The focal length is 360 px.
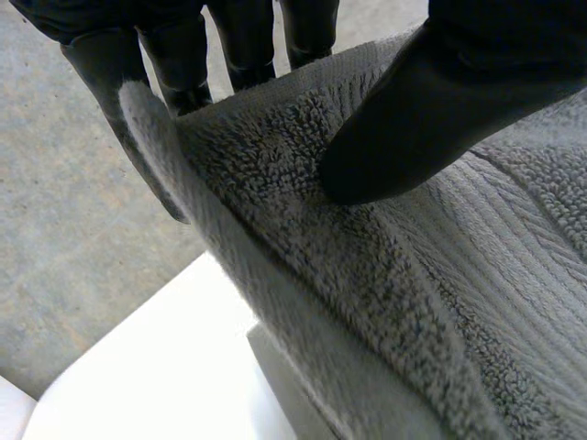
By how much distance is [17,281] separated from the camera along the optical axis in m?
0.47

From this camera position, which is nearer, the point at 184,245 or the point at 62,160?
the point at 62,160

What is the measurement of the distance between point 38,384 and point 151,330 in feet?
0.71

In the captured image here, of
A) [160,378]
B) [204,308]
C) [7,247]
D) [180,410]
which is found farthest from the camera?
[7,247]

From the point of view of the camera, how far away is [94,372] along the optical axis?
43.4 centimetres

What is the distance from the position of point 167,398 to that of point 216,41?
47.9cm

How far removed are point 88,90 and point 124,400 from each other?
0.39 meters

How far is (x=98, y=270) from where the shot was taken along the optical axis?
20.10 inches

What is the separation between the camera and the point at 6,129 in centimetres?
44.6

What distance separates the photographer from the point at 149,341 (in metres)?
0.41

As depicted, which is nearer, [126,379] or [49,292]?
[126,379]

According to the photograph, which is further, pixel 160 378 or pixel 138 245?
pixel 138 245

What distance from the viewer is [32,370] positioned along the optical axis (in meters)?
0.49

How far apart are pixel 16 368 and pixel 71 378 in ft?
0.29

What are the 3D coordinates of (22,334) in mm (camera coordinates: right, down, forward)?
(-368, 150, 482)

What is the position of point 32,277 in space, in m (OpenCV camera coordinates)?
(-0.351, 0.073, 0.478)

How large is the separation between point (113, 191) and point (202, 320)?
9.95 inches

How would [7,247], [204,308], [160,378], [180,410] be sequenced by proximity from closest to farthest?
[180,410] → [160,378] → [204,308] → [7,247]

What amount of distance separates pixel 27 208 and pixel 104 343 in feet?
0.68

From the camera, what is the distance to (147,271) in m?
0.54

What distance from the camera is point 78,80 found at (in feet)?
1.54

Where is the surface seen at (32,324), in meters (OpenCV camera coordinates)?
(-0.357, 0.138, 0.486)

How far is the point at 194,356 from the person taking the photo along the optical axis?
32.4 cm
